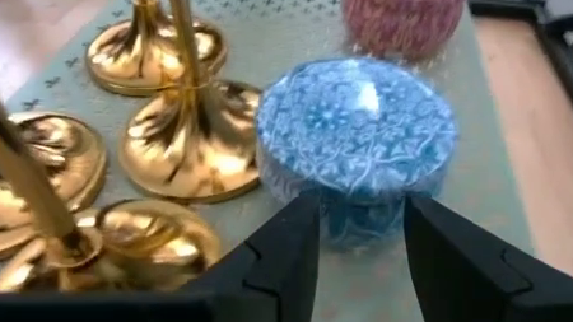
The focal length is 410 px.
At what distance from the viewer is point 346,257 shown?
0.446 feet

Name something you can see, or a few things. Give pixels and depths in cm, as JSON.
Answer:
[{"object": "light blue candle", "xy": [355, 148], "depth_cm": 11.9}]

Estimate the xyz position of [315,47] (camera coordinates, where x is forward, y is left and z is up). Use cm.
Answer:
(21.8, -1.6, 6.1)

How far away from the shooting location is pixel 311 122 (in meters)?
0.127

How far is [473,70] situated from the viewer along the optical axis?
0.672 feet

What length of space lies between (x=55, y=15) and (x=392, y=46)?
464 mm

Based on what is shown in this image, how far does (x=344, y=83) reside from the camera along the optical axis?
14.0 cm

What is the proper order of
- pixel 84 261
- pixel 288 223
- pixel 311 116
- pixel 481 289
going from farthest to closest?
pixel 311 116 > pixel 84 261 > pixel 288 223 > pixel 481 289

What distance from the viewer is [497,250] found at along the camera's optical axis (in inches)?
2.73

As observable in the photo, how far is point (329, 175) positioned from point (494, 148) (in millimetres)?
96

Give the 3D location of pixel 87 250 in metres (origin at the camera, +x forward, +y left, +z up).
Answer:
(0.107, 0.048, -0.022)

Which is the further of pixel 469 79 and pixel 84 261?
pixel 469 79

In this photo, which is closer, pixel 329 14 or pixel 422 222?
pixel 422 222

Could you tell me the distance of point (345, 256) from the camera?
136 millimetres

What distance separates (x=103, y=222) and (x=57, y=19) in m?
0.461

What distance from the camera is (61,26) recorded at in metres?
0.491

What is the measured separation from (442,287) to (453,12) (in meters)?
0.149

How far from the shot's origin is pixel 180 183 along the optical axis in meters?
0.154
